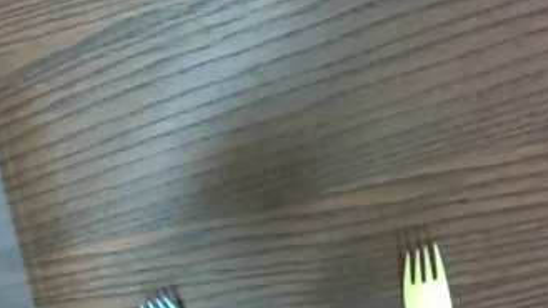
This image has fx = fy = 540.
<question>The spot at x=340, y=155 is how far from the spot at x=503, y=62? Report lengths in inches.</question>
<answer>Approximately 3.8 inches</answer>
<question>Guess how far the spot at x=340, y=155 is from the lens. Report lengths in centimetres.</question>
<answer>Approximately 30.5 centimetres</answer>
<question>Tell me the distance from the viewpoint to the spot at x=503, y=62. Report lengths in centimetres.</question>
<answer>Approximately 30.4 centimetres</answer>
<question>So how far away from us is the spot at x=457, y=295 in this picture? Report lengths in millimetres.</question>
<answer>Approximately 317 millimetres</answer>
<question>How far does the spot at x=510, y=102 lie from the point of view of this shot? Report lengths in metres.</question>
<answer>Approximately 0.307 metres</answer>
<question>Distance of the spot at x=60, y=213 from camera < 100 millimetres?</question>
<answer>Nope</answer>
